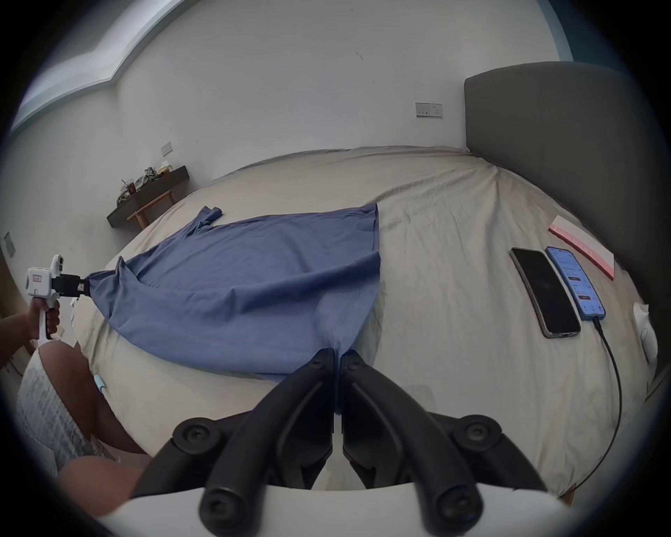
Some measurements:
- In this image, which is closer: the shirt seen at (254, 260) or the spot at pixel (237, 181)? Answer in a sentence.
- Checking the shirt seen at (254, 260) against the spot at pixel (237, 181), the one with less depth is the shirt seen at (254, 260).
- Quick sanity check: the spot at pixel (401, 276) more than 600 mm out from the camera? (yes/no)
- No.
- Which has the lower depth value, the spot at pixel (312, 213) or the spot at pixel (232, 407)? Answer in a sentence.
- Between the spot at pixel (232, 407) and the spot at pixel (312, 213), the nearer to the camera turns out to be the spot at pixel (232, 407).
